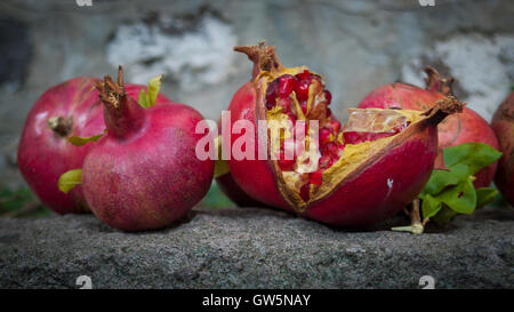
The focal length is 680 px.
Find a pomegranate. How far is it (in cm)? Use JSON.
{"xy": [342, 154], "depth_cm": 36.4}
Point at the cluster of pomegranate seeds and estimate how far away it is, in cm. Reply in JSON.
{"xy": [327, 124], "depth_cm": 40.2}
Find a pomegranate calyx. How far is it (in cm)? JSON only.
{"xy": [119, 108], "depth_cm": 36.8}
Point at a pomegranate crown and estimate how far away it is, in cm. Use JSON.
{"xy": [260, 57], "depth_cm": 39.5}
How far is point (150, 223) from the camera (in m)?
0.38
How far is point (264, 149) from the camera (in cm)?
36.4
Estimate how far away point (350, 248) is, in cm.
34.0
